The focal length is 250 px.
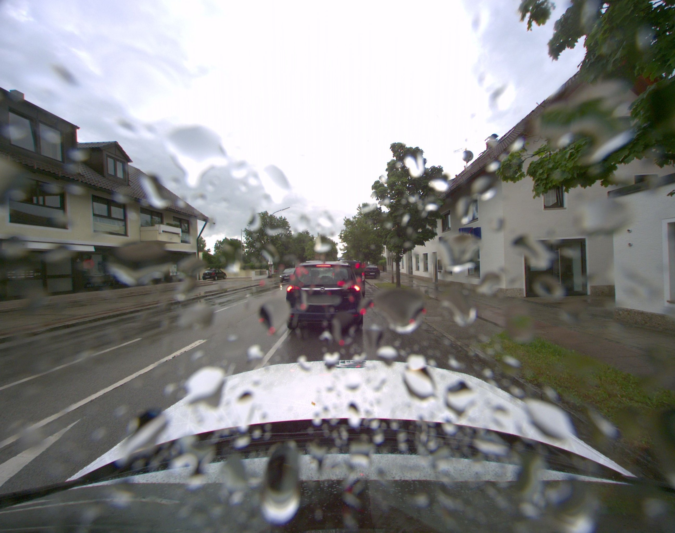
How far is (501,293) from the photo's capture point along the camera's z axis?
10.7m

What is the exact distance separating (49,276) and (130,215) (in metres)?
6.07

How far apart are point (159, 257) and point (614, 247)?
81.7 ft

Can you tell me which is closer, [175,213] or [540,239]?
[540,239]

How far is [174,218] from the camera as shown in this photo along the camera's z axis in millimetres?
21598

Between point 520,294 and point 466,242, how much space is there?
14.3 feet

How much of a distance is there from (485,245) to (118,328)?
46.3 feet

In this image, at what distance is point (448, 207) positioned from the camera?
16.4m

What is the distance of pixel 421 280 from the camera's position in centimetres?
2233

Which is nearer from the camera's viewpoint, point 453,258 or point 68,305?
point 68,305

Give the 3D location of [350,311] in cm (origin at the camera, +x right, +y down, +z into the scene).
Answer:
(17, 98, 539)

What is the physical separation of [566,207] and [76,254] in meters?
23.8

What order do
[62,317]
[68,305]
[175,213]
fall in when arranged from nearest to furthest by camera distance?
[62,317] → [68,305] → [175,213]

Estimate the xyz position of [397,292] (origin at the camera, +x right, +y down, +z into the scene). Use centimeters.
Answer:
(281, 140, 1289)

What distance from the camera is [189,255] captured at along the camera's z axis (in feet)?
79.0

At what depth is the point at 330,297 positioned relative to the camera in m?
5.44

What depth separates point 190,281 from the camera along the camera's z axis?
73.2 ft

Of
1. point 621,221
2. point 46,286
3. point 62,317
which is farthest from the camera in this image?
point 46,286

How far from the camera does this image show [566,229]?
10302mm

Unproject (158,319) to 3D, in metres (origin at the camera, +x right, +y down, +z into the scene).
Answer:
(-5.74, 1.68, 7.89)

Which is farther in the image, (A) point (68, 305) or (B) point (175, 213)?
(B) point (175, 213)

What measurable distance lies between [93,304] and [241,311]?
8559 mm

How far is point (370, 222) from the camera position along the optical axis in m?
15.9
